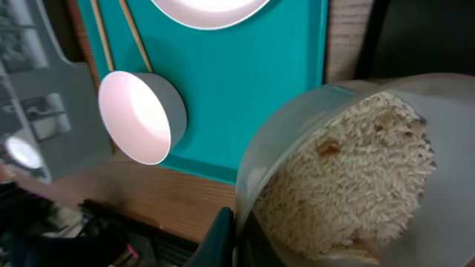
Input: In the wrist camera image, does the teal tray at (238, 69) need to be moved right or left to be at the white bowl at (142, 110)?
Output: left
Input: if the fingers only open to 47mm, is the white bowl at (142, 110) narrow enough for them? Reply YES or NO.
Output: NO.
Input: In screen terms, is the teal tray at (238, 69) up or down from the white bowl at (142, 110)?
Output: up
